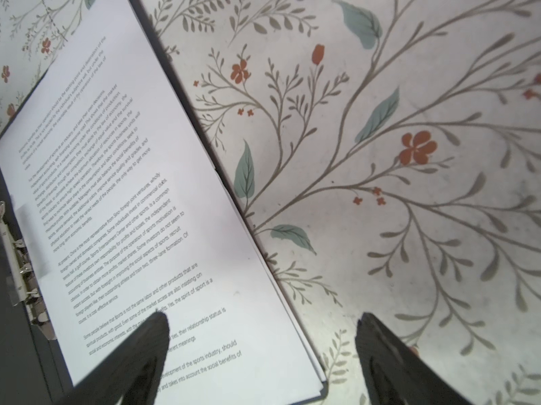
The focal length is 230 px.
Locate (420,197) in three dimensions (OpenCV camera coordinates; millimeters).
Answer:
(70, -2, 108)

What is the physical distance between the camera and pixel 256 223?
0.136 m

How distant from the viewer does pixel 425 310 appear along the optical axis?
0.355ft

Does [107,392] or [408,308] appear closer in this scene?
[107,392]

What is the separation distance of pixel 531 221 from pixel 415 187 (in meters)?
0.042

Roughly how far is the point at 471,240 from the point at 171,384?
0.638 feet

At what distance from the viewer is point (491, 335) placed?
10.0cm

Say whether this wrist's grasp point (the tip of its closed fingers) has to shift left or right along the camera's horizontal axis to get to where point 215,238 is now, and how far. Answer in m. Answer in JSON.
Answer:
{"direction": "left", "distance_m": 0.031}

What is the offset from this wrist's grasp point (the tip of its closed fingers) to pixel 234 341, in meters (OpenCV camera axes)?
(-0.019, 0.031, 0.045)

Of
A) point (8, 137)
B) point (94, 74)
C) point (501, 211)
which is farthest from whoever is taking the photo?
point (8, 137)

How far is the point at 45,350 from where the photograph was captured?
0.677 ft

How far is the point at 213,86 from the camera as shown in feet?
0.470

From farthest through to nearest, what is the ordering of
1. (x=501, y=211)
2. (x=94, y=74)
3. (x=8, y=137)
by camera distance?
(x=8, y=137)
(x=94, y=74)
(x=501, y=211)

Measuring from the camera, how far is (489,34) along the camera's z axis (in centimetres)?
9.8

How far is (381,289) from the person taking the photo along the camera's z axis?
114mm

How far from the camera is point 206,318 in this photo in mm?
146

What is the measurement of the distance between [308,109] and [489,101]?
7.7 cm

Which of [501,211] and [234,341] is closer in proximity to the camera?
[501,211]

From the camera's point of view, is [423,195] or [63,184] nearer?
[423,195]

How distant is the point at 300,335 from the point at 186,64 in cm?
17.4

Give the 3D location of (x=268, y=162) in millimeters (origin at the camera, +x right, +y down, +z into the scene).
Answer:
(-2, -22, 133)

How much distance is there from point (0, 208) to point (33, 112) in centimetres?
9.6

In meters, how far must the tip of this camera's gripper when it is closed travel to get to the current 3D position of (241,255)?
0.048

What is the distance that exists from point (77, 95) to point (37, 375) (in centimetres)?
24.8

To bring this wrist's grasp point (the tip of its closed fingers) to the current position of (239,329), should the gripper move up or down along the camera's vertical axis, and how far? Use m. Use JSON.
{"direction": "down", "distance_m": 0.024}

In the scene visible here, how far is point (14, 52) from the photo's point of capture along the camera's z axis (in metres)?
0.221

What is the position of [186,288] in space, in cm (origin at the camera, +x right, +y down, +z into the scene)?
(-5.6, 5.3, 15.0)
